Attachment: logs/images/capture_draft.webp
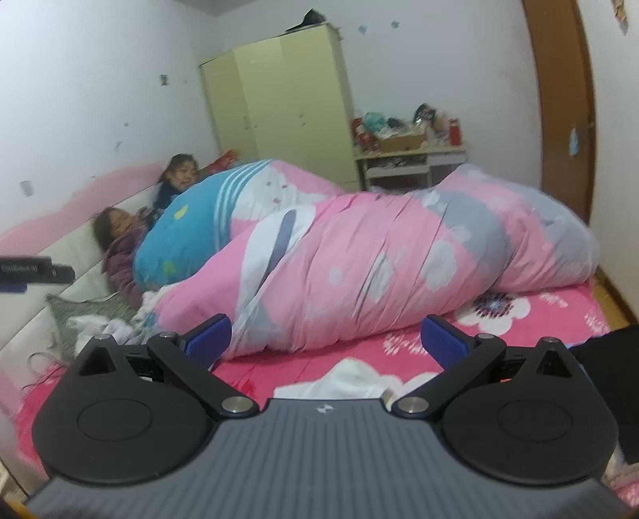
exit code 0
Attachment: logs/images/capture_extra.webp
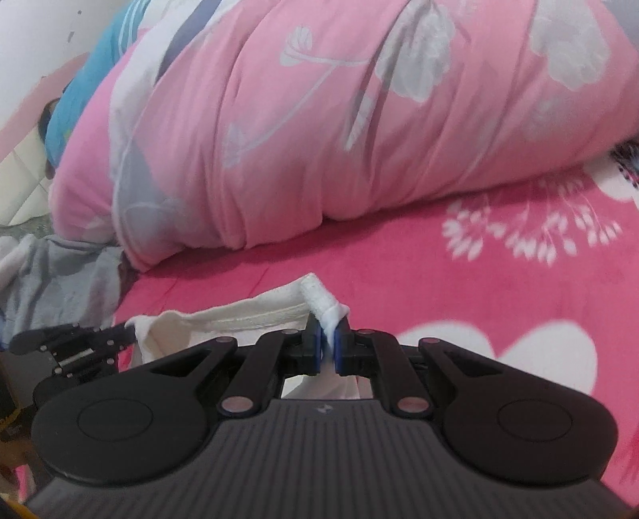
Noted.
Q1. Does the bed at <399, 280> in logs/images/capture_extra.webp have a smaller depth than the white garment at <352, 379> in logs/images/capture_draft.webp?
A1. yes

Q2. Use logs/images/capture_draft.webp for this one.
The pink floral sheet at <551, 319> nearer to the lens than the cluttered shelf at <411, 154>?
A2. yes

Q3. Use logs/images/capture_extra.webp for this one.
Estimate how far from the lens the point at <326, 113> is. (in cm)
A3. approximately 20.5 centimetres

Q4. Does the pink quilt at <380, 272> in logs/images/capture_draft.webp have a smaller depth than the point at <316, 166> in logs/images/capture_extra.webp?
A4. no

